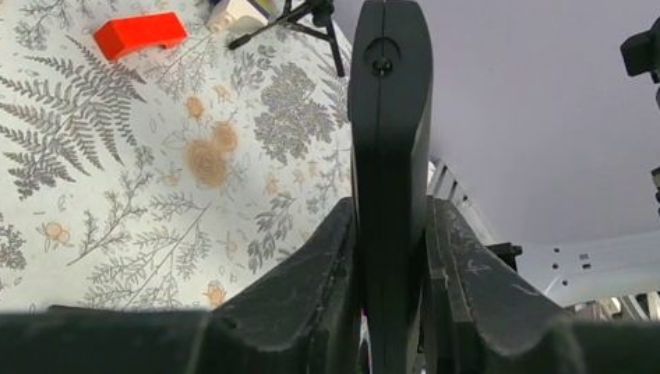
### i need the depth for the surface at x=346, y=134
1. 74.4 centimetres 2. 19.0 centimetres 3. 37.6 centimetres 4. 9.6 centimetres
1

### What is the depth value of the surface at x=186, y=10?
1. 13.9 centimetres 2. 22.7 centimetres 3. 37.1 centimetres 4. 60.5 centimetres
4

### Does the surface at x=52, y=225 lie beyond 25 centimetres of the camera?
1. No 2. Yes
2

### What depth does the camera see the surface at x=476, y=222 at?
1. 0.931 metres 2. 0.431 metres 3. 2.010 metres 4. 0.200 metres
1

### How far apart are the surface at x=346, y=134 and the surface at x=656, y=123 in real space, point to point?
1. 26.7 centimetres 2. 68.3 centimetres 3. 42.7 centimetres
3

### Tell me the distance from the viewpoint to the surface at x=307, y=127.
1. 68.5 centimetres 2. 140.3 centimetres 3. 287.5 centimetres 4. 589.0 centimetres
1

